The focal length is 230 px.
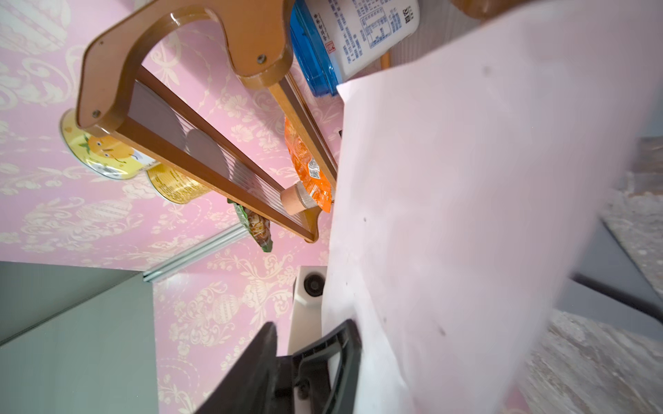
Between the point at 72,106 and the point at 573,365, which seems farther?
the point at 72,106

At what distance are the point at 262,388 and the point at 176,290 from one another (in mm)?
930

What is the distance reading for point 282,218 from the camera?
455 millimetres

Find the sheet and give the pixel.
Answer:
[467,197]

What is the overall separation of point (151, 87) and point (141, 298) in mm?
889

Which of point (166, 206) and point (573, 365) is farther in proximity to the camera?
point (166, 206)

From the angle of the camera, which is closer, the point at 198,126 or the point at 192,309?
the point at 198,126

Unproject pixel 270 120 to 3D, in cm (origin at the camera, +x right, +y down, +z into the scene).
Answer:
(-12.7, -15.9, 48.2)

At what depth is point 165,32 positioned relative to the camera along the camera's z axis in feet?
0.663

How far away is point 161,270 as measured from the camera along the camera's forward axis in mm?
833

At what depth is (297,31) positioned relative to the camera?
202 millimetres

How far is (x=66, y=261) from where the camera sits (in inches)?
24.65

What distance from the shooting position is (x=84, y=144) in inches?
8.29

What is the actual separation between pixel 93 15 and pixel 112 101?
0.184 meters

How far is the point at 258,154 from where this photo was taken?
55.3cm

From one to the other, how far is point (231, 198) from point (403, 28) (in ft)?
0.889

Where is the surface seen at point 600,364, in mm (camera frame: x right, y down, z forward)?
(240, 135, 207)

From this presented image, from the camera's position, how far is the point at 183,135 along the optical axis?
0.880 ft
